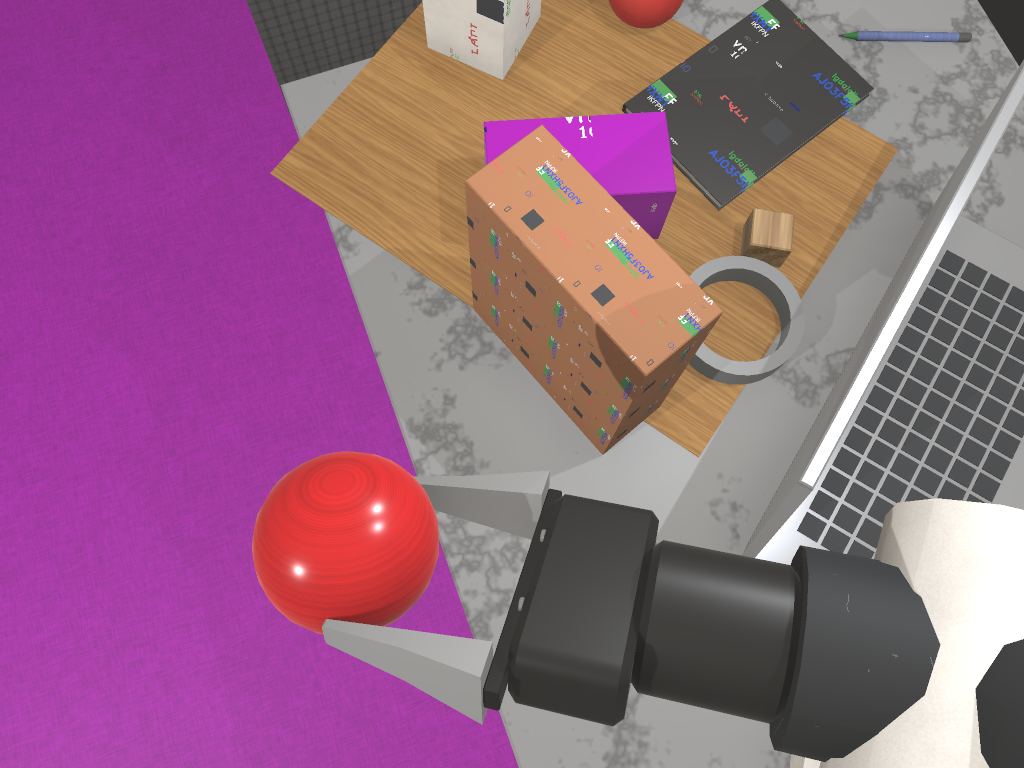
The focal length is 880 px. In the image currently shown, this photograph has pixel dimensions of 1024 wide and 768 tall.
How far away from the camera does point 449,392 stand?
670mm

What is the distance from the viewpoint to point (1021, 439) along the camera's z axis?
0.655m

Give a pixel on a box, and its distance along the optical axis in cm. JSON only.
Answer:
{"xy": [579, 289], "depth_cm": 48.1}

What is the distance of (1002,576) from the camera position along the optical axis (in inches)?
10.96

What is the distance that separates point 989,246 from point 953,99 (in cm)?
14.5

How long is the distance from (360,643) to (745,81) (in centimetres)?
60.5

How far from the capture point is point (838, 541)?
2.065 ft

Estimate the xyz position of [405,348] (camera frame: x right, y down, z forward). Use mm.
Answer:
(-82, -27, 680)

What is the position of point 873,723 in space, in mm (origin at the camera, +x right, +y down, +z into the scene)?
(116, 109, 282)

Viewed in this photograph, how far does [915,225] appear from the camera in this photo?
0.718 meters

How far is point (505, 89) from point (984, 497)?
0.495 meters

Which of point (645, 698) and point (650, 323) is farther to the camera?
point (645, 698)

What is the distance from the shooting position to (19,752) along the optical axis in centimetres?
118.1

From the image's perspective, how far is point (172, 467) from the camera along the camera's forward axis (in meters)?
1.296

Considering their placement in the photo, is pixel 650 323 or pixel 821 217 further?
pixel 821 217

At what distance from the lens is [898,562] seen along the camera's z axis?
1.013ft

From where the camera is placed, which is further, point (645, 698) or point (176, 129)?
point (176, 129)

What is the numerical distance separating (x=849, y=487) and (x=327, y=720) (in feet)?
2.757

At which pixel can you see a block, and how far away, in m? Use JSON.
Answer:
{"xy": [768, 236], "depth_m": 0.676}
